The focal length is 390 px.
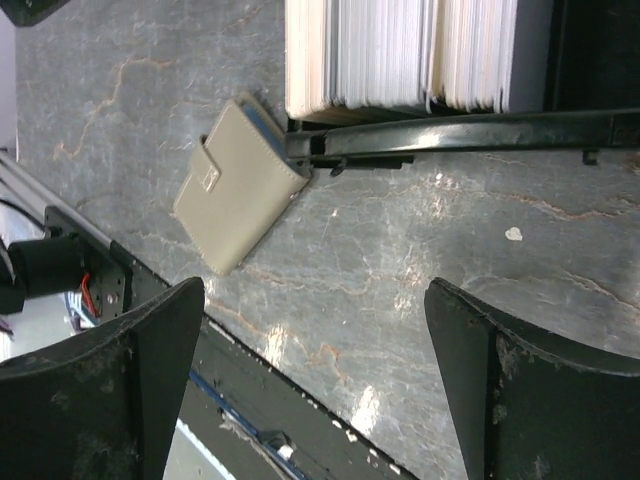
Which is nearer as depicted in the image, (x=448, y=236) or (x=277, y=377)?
(x=448, y=236)

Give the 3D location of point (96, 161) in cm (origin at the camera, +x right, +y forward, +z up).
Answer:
(-23.3, 40.9, 8.4)

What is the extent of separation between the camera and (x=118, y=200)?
15.40 inches

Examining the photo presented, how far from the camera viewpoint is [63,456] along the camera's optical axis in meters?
0.069

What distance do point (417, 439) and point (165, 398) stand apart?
0.162 meters

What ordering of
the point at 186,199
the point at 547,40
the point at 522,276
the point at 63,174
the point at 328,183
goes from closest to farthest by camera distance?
the point at 547,40, the point at 522,276, the point at 328,183, the point at 186,199, the point at 63,174

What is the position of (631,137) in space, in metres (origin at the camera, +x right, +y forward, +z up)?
(0.071, 0.088, 0.024)

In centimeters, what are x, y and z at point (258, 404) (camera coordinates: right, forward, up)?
(-4.6, 29.8, -12.4)

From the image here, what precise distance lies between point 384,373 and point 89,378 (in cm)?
18.1

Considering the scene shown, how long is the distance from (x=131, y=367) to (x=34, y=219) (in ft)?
1.752

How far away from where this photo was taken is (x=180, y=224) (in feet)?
1.090

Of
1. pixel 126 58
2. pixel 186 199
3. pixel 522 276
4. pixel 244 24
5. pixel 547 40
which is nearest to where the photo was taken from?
pixel 547 40

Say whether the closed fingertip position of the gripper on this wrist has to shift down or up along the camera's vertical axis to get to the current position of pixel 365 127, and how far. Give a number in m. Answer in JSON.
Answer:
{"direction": "up", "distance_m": 0.056}

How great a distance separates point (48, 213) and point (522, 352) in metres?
0.553

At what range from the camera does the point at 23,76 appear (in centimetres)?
49.9

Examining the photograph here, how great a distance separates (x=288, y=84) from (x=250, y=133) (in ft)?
0.239

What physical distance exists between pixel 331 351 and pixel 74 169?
0.379 metres

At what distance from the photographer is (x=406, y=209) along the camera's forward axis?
207 millimetres

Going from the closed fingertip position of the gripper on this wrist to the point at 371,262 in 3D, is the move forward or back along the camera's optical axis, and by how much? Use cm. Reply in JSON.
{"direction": "forward", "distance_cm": 7.5}

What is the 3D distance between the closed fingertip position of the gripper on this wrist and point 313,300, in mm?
107

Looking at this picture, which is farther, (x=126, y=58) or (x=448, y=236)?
(x=126, y=58)

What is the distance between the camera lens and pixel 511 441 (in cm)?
8.6

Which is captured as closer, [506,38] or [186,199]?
[506,38]

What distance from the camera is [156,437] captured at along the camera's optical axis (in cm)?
10.7

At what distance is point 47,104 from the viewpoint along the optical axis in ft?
1.533

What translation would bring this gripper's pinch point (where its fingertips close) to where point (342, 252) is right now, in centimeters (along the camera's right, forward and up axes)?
(1.7, 8.6, 1.1)

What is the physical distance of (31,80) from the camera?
1.599ft
